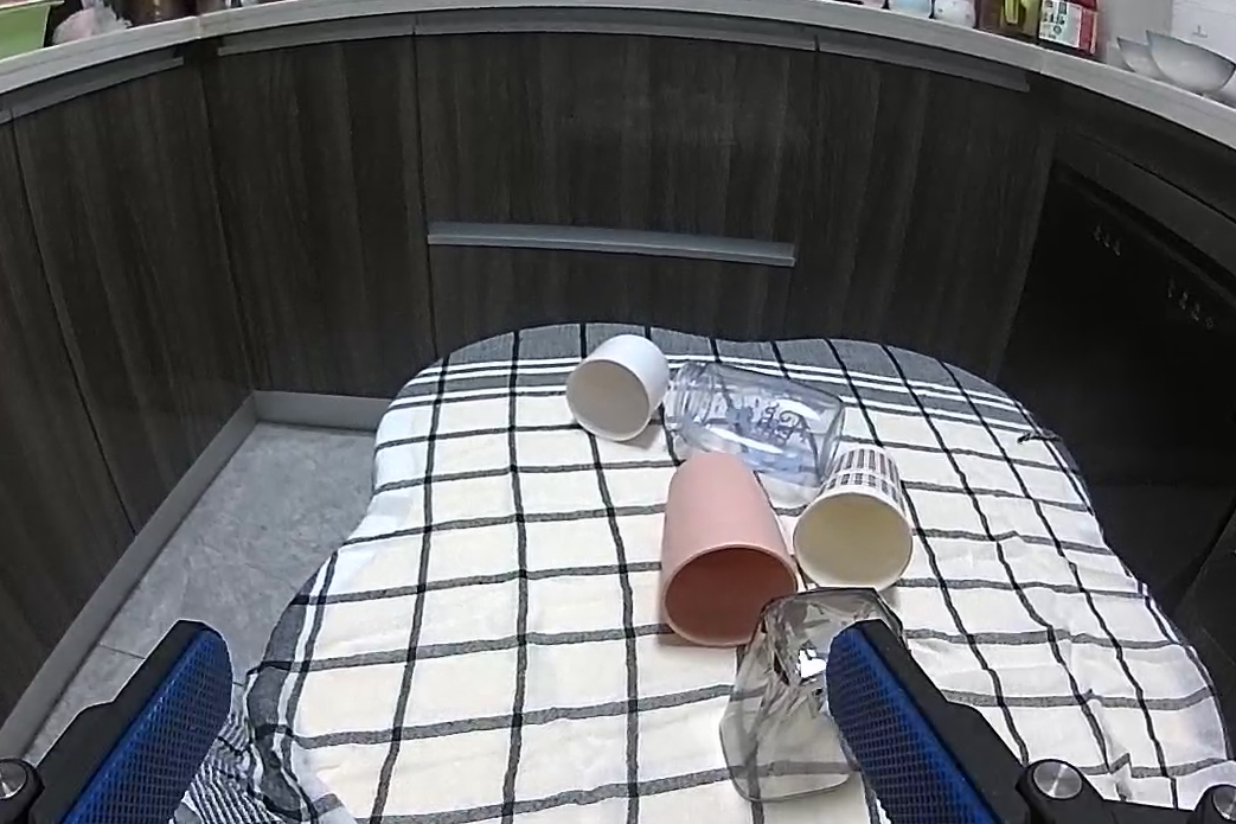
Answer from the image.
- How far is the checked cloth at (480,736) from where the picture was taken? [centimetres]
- From where the picture was taken, the checked cloth at (480,736) is about 33.7 centimetres away.
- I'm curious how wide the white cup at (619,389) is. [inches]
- For the white cup at (619,389), the width is 2.6 inches.
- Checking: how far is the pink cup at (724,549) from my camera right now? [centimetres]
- The camera is separated from the pink cup at (724,549) by 35.4 centimetres.
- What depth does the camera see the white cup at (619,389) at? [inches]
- The white cup at (619,389) has a depth from the camera of 21.0 inches.
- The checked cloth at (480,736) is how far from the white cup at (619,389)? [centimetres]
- The Euclidean distance from the white cup at (619,389) to the checked cloth at (480,736) measures 28.1 centimetres.
